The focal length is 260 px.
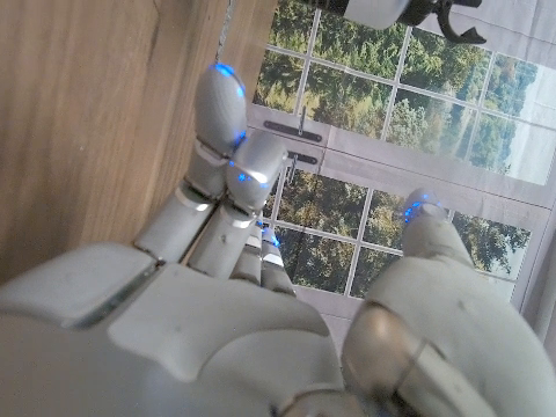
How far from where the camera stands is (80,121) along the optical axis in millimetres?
131

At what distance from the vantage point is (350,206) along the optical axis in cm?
56.5

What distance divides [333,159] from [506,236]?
1.457 ft

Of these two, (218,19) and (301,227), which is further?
(301,227)

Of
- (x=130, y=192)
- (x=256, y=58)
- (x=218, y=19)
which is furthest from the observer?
(x=256, y=58)

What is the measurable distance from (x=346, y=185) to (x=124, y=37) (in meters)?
0.48

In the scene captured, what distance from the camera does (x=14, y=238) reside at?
11.1cm

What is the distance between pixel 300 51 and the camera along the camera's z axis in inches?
21.80

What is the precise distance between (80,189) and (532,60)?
82.8 cm

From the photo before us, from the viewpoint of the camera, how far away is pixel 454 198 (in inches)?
22.19

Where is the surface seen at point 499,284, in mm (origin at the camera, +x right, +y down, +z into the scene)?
(529, 167, 574)

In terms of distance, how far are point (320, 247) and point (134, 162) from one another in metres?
0.44

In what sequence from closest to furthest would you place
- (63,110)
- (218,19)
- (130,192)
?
1. (63,110)
2. (130,192)
3. (218,19)

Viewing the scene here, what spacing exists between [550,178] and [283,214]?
24.42 inches

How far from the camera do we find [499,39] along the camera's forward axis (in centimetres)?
54.1

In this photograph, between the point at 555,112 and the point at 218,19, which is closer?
the point at 218,19

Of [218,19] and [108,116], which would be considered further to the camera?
[218,19]

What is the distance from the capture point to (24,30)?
9.9 cm

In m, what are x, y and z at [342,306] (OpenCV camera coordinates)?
(0.148, 0.207, 0.575)

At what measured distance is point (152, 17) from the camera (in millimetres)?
166

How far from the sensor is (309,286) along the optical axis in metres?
0.57

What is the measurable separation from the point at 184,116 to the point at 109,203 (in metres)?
0.11

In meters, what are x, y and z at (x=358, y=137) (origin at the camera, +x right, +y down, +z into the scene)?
(0.177, -0.143, 0.558)
